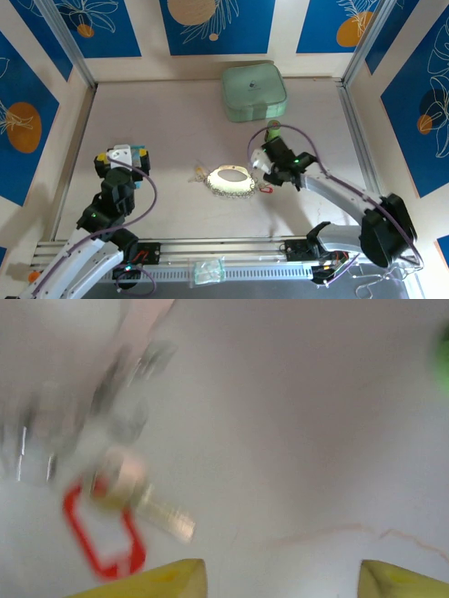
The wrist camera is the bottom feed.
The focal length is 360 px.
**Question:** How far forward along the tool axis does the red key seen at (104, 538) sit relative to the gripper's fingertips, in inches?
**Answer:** 2.0 inches

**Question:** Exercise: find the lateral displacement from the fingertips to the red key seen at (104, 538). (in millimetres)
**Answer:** left: 77 millimetres

